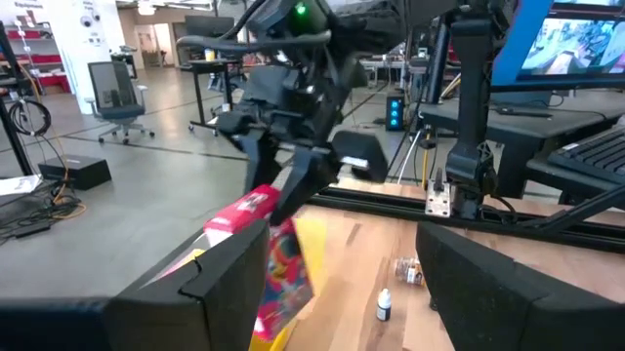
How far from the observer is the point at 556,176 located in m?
0.752

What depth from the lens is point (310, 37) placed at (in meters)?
0.295

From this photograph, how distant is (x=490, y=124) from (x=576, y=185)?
0.254 meters

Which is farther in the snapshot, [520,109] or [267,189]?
[520,109]

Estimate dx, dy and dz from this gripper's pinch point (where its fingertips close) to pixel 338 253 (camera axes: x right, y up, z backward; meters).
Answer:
(0.032, -0.120, -0.473)

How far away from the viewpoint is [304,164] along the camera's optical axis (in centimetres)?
28.8

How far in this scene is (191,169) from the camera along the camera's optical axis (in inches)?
126.21

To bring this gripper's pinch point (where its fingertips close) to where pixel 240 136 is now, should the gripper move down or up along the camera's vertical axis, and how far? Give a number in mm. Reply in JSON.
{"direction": "up", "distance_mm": 62}

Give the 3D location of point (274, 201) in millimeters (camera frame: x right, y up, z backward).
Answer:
(-38, -22, -297)

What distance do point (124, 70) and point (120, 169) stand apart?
4.301 ft

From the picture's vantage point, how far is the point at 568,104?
103.1 centimetres

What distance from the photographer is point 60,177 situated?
275.9 centimetres

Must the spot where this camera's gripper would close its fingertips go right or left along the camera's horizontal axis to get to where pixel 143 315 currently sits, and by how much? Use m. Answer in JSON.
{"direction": "left", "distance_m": 0.033}

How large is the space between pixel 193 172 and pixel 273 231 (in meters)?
3.070

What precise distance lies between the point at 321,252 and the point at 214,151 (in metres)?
3.340

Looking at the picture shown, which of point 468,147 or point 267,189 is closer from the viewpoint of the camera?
point 267,189

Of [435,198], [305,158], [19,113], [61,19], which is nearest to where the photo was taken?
[305,158]

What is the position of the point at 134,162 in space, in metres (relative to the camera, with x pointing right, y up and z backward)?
(-1.953, 0.173, -3.392)

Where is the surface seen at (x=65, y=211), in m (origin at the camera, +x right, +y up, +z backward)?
(-1.944, -0.256, -2.439)

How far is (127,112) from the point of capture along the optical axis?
365.4 cm

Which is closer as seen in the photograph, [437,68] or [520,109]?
[520,109]

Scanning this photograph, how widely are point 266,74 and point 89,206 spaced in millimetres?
2911

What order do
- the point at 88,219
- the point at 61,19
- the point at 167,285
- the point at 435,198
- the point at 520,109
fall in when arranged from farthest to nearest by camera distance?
the point at 61,19 > the point at 88,219 > the point at 520,109 > the point at 435,198 > the point at 167,285

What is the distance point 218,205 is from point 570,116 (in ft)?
7.398

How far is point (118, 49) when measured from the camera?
5.212 metres

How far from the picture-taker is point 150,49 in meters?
5.563

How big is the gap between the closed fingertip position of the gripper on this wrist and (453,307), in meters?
0.040
